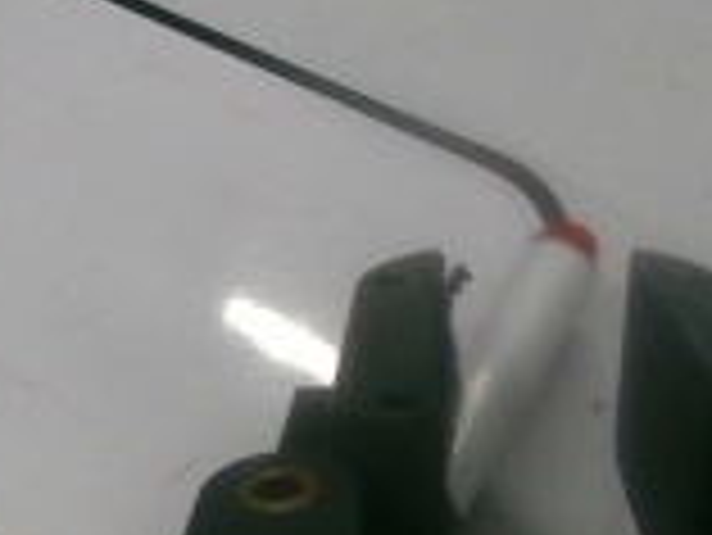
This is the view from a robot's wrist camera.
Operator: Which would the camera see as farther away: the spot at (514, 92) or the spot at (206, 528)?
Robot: The spot at (514, 92).
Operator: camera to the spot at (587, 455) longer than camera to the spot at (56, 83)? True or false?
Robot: False.
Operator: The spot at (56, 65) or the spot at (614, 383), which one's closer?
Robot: That would be the spot at (614, 383).
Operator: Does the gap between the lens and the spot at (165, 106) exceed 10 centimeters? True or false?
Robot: True.
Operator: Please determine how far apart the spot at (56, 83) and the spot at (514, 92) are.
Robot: Looks like 7.9 centimeters.
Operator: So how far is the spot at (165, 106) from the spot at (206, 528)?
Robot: 11.5 centimeters or so.
